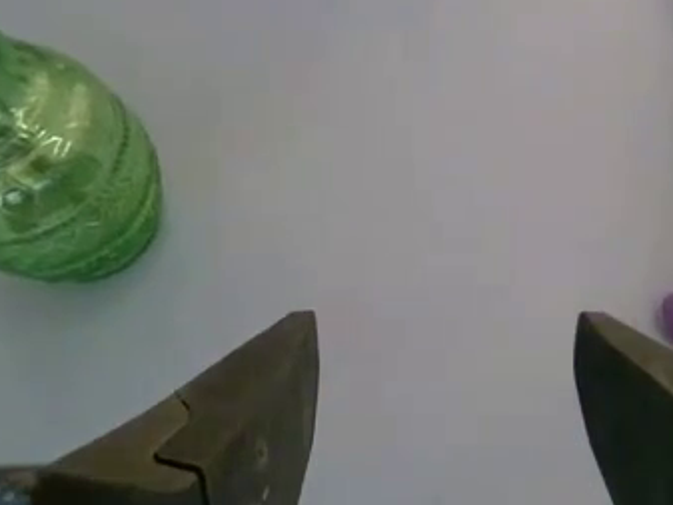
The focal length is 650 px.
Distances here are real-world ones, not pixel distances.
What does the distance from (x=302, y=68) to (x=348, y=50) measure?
2.3 centimetres

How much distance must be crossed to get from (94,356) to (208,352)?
44 millimetres

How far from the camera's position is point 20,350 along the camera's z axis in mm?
258

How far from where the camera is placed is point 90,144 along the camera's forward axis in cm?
20.7

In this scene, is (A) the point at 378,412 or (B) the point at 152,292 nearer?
(A) the point at 378,412

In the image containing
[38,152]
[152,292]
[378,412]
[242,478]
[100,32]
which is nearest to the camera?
[242,478]

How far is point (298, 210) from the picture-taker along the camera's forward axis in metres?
0.268

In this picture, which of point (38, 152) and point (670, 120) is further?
point (670, 120)

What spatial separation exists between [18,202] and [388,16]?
18.6cm

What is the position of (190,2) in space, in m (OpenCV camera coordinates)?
(-0.071, -0.124, 0.321)

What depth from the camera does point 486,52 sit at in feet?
0.950

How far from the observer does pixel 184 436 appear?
0.065 meters

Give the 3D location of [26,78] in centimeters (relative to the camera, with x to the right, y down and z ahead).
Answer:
(-8.9, -5.0, 19.2)

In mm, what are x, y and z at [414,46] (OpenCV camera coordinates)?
(37, -96, 295)

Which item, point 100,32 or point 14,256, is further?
point 100,32

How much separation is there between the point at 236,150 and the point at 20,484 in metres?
0.255

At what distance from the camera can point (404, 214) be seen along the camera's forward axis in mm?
262

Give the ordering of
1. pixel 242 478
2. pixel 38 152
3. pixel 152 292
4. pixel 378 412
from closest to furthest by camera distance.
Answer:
pixel 242 478, pixel 38 152, pixel 378 412, pixel 152 292

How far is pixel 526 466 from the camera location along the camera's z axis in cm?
21.8

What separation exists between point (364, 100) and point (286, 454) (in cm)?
22.3

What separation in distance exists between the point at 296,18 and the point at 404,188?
4.22 inches

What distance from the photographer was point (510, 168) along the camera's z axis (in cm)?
26.5

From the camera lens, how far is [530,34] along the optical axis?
0.291m
